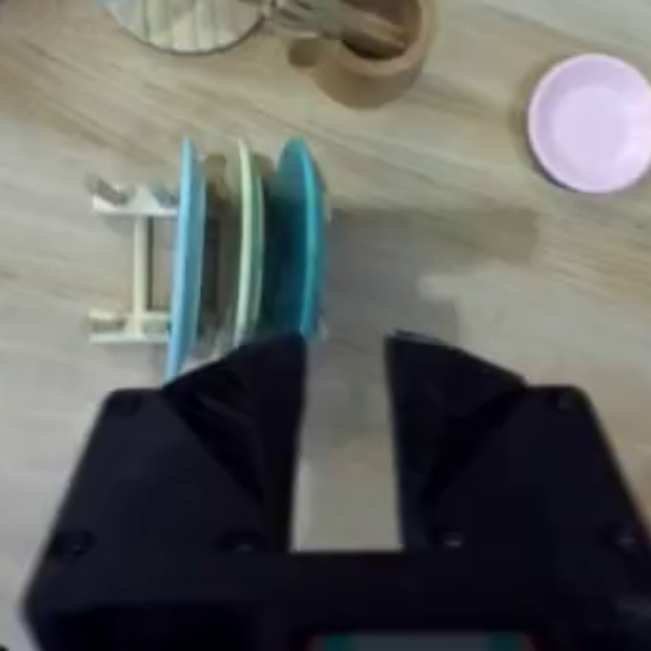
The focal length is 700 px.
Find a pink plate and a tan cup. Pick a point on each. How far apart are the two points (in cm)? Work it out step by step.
Pink plate: pixel (594, 121), depth ≈ 40.2 cm
Tan cup: pixel (369, 31), depth ≈ 34.3 cm
Difference across the image ≈ 13.6 cm
Depth difference = 40.2 - 34.3 = 5.9 cm
Total distance = sqrt(difference across the image^2 + depth difference^2) = sqrt(13.6^2 + 5.9^2) = 14.8 cm
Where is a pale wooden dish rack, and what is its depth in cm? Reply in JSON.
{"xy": [142, 266], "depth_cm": 37.4}
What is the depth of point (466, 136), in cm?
40.3
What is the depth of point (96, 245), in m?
0.382
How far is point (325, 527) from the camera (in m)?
0.394
